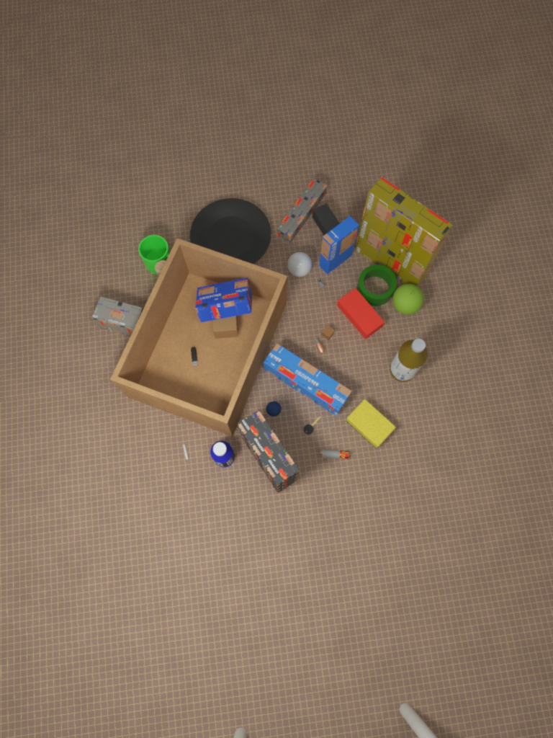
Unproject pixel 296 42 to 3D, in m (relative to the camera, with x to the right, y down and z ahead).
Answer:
(0.063, -1.039, 1.950)

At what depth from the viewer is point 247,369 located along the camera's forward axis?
4.792 feet

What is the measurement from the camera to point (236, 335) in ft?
5.411

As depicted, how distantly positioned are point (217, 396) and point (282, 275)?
0.359 meters

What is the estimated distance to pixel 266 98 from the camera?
6.198ft

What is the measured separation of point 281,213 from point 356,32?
69.8cm

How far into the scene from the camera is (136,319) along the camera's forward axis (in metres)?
1.600

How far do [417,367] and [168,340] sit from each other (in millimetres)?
662

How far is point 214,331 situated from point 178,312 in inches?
5.66

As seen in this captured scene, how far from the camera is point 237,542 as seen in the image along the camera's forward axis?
59.46 inches

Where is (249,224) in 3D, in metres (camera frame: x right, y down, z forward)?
(-0.078, -0.414, 1.759)

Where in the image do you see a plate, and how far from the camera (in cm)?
(232, 229), 175.5 cm

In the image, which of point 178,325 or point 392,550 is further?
point 178,325

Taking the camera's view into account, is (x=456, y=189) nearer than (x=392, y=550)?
No

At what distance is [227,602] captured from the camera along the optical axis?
1.471 metres

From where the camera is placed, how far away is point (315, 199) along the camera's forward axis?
1741 mm

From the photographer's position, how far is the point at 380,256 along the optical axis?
1.671 meters

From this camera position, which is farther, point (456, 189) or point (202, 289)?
point (456, 189)
